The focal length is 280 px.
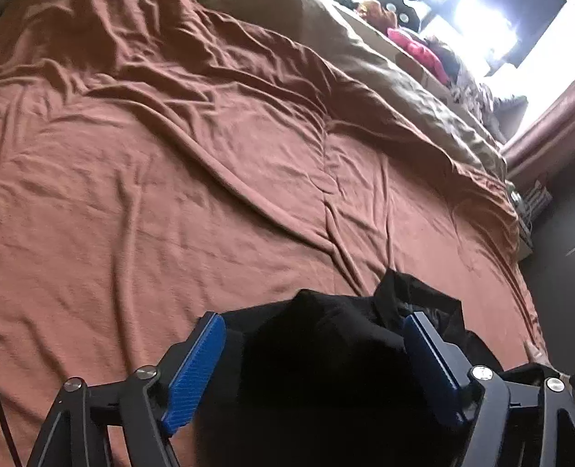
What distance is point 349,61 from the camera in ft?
2.459

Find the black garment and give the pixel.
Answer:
(336, 379)

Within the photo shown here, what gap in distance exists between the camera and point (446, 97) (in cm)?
126.3

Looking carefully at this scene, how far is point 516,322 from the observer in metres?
0.530

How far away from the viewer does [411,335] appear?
9.7cm

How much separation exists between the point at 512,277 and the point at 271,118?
2.615 ft

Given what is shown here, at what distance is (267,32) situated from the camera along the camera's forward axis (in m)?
0.550

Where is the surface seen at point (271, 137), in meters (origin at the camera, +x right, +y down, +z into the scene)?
(-0.026, -0.151, 0.430)

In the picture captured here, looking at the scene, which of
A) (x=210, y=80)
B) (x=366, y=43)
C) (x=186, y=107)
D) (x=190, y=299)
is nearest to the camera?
(x=190, y=299)

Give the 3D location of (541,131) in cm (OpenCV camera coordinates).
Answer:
(147.6, -62.3, 108.7)

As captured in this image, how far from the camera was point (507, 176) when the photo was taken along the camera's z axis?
1.335m

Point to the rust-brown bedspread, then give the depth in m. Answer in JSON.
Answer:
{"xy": [126, 195], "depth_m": 0.243}

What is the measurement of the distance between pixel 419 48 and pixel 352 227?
1.440 m

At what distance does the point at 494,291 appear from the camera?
54.2cm

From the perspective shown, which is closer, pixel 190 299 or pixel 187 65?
pixel 190 299

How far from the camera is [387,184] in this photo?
51.7 centimetres

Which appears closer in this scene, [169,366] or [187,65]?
[169,366]

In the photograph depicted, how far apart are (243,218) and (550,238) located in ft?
6.398

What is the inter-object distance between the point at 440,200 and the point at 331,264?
479mm
